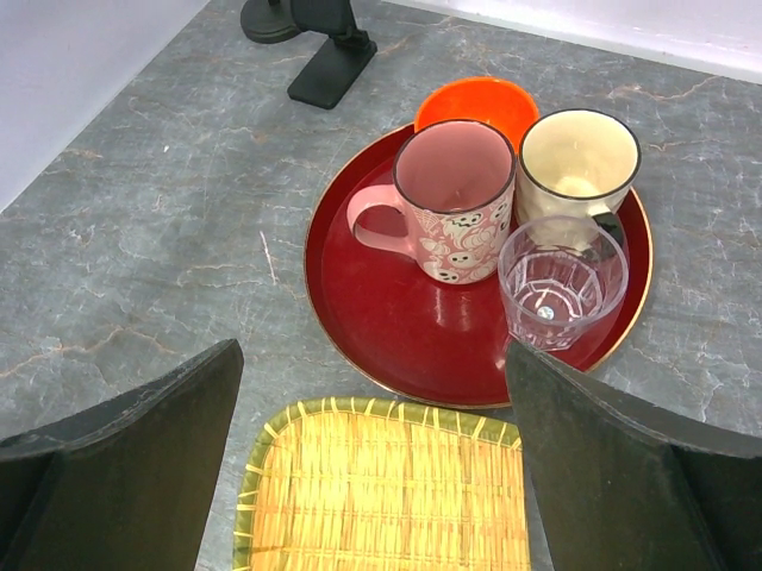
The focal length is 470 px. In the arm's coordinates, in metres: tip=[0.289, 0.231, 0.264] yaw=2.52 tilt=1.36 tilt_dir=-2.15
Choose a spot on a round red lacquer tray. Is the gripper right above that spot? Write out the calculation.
Round red lacquer tray: at (426, 338)
Where the gripper would land: (435, 455)
Offset right in the picture ≈ -0.003 m
Offset up in the picture ≈ 0.099 m
Picture right, in the arm's axes = (cos(yaw), sin(yaw)) = (cos(2.52), sin(2.52)) = (-0.813, 0.582)
Picture up, in the arm's axes = (-sin(yaw), cos(yaw)) = (-0.582, -0.813)
Move = offset right × picture right + offset up × picture up = -0.003 × (-0.813, 0.582) + 0.099 × (-0.582, -0.813) = (-0.055, -0.082) m
Goal = tip + move = (0.289, 0.231) + (-0.055, -0.082) = (0.234, 0.149) m
Distance to move = √((-0.055)² + (-0.082)²) = 0.099 m
Lined up (within 0.02 m)? 0.099 ≥ 0.02, so no
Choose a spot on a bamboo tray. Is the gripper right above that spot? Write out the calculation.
Bamboo tray: at (358, 482)
Where the gripper would land: (435, 455)
Offset right in the picture ≈ -0.061 m
Offset up in the picture ≈ -0.016 m
Picture right, in the arm's axes = (cos(yaw), sin(yaw)) = (cos(2.52), sin(2.52)) = (-0.813, 0.582)
Picture up, in the arm's axes = (-sin(yaw), cos(yaw)) = (-0.582, -0.813)
Move = offset right × picture right + offset up × picture up = -0.061 × (-0.813, 0.582) + (-0.016) × (-0.582, -0.813) = (0.059, -0.022) m
Goal = tip + move = (0.289, 0.231) + (0.059, -0.022) = (0.348, 0.209) m
Distance to move = √(0.059² + (-0.022)²) = 0.063 m
Lined up (within 0.02 m)? 0.063 ≥ 0.02, so no
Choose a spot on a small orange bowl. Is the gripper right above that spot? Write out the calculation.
Small orange bowl: at (495, 101)
Where the gripper would land: (435, 455)
Offset right in the picture ≈ 0.081 m
Offset up in the picture ≈ 0.314 m
Picture right, in the arm's axes = (cos(yaw), sin(yaw)) = (cos(2.52), sin(2.52)) = (-0.813, 0.582)
Picture up, in the arm's axes = (-sin(yaw), cos(yaw)) = (-0.582, -0.813)
Move = offset right × picture right + offset up × picture up = 0.081 × (-0.813, 0.582) + 0.314 × (-0.582, -0.813) = (-0.249, -0.208) m
Goal = tip + move = (0.289, 0.231) + (-0.249, -0.208) = (0.040, 0.023) m
Distance to move = √((-0.249)² + (-0.208)²) = 0.324 m
Lined up (within 0.02 m)? 0.324 ≥ 0.02, so no
